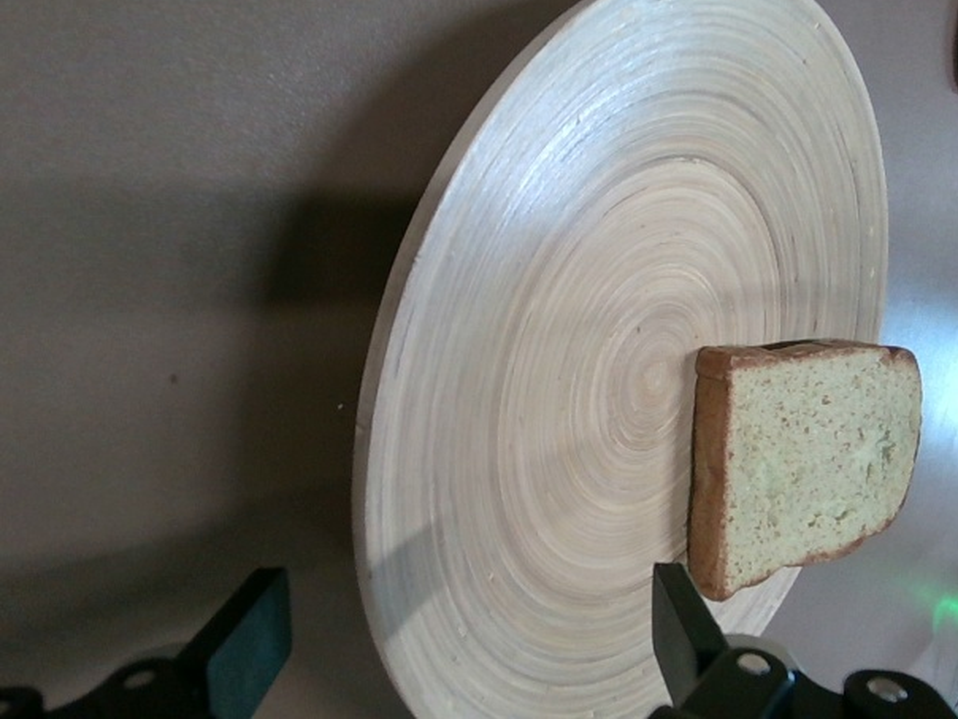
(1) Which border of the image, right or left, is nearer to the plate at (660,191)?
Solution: Right.
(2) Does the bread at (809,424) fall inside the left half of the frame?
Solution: No.
